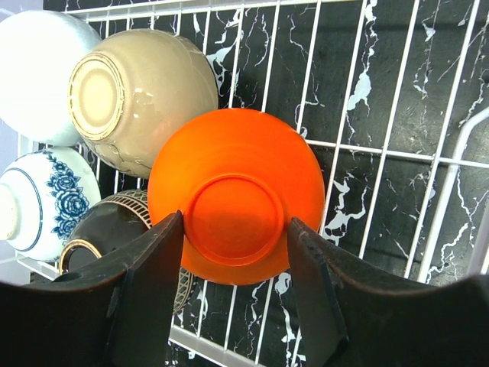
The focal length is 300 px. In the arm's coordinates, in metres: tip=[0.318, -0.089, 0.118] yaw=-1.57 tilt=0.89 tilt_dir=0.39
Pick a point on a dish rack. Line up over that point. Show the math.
Dish rack: pixel (364, 160)
Going straight down, the gripper lands at: (235, 223)
Gap right in the picture ≈ 0.053 m
Gap up in the picture ≈ 0.033 m
Picture right, in the arm's axes = (cos(yaw), sin(yaw)) = (cos(-1.57), sin(-1.57)) = (0.001, -1.000)
Picture up, in the arm's axes = (-sin(yaw), cos(yaw)) = (1.000, 0.001)
Move = gap right × picture right + gap up × picture up = 0.053 × (0.001, -1.000) + 0.033 × (1.000, 0.001) = (0.033, -0.053) m
New position = tip + move = (0.318, -0.089) + (0.033, -0.053) = (0.351, -0.142) m
Length of the move = √(0.033² + (-0.053)²) = 0.062 m
Lined up before moving (within 0.02 m)? 0.062 ≥ 0.02, so no
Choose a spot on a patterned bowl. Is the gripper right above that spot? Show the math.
Patterned bowl: pixel (118, 219)
Going straight down, the gripper lands at: (235, 223)
Gap right in the picture ≈ -0.100 m
Gap up in the picture ≈ -0.009 m
Picture right, in the arm's axes = (cos(yaw), sin(yaw)) = (cos(-1.57), sin(-1.57)) = (0.001, -1.000)
Picture up, in the arm's axes = (-sin(yaw), cos(yaw)) = (1.000, 0.001)
Move = gap right × picture right + gap up × picture up = -0.100 × (0.001, -1.000) + (-0.009) × (1.000, 0.001) = (-0.009, 0.100) m
New position = tip + move = (0.318, -0.089) + (-0.009, 0.100) = (0.309, 0.011) m
Length of the move = √((-0.009)² + 0.100²) = 0.100 m
Lined up (within 0.02 m)? 0.100 ≥ 0.02, so no
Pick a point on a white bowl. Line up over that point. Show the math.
White bowl: pixel (43, 42)
Going straight down, the gripper lands at: (235, 223)
Gap right in the picture ≈ -0.170 m
Gap up in the picture ≈ 0.122 m
Picture right, in the arm's axes = (cos(yaw), sin(yaw)) = (cos(-1.57), sin(-1.57)) = (0.001, -1.000)
Picture up, in the arm's axes = (-sin(yaw), cos(yaw)) = (1.000, 0.001)
Move = gap right × picture right + gap up × picture up = -0.170 × (0.001, -1.000) + 0.122 × (1.000, 0.001) = (0.122, 0.170) m
New position = tip + move = (0.318, -0.089) + (0.122, 0.170) = (0.440, 0.081) m
Length of the move = √(0.122² + 0.170²) = 0.209 m
Lined up before moving (within 0.02 m)? 0.209 ≥ 0.02, so no
